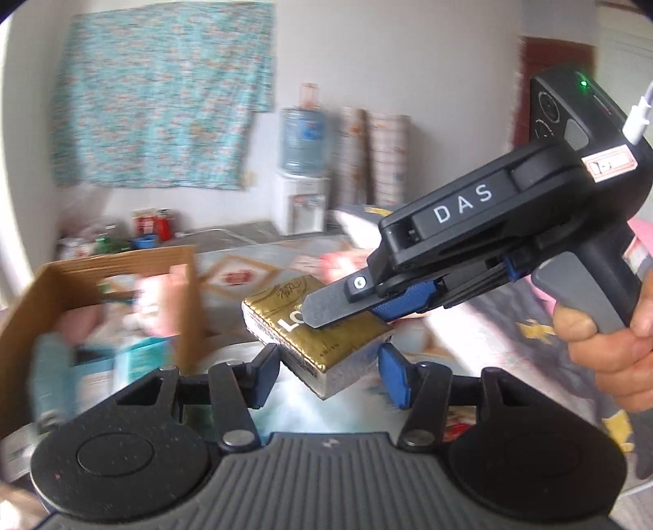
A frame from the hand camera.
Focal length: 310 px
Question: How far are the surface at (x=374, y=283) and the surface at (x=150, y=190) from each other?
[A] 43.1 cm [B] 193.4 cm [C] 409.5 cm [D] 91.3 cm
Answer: B

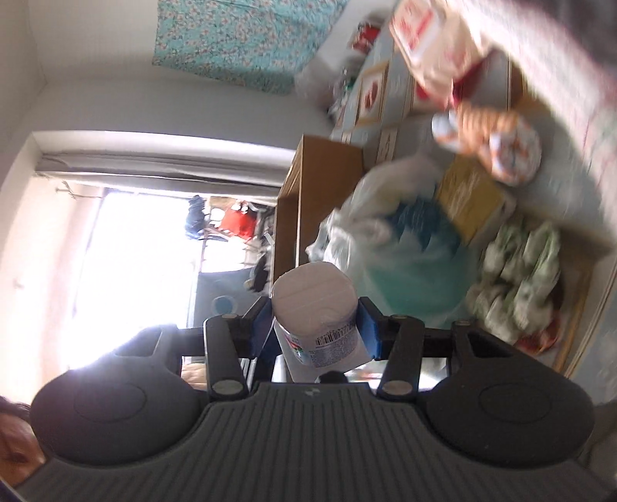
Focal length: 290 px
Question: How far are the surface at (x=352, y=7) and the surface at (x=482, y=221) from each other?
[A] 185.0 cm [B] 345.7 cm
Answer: A

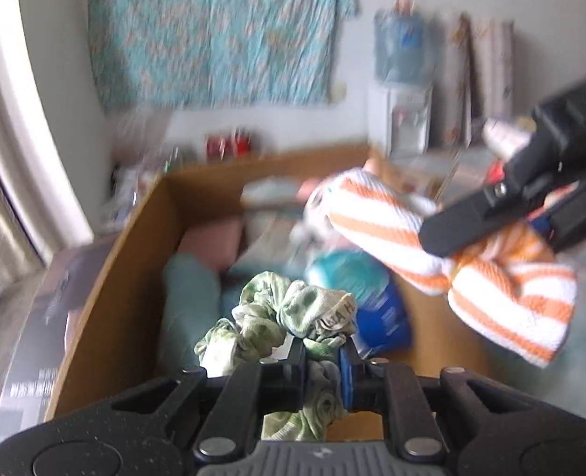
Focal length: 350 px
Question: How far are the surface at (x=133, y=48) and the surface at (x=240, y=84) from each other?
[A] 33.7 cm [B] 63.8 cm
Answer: B

